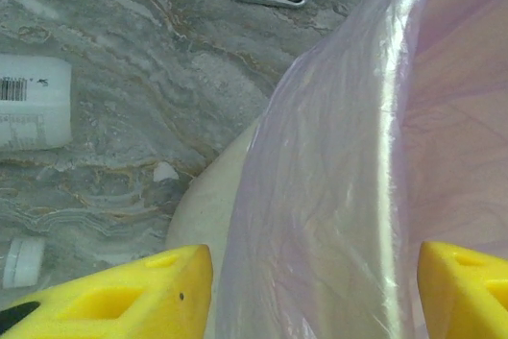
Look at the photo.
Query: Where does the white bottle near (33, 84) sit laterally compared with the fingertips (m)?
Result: left by 0.189 meters
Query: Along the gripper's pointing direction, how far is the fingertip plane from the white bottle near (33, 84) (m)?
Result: 0.167 meters
